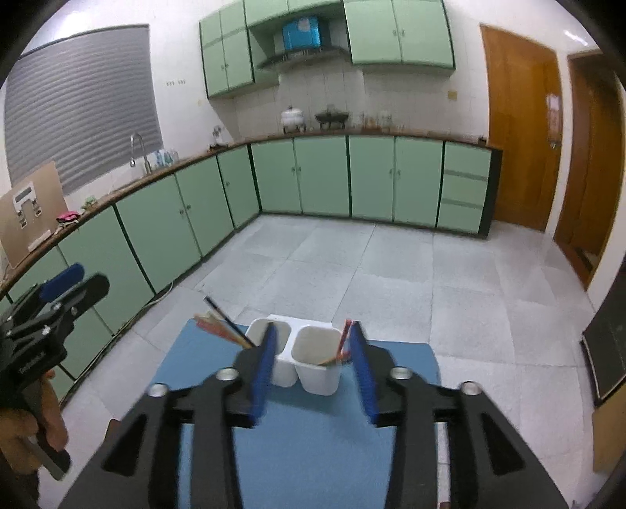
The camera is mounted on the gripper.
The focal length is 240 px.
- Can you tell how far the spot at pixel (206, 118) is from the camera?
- 2.02 metres
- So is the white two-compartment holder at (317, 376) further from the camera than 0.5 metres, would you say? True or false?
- false
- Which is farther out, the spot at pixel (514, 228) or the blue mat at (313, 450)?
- the spot at pixel (514, 228)
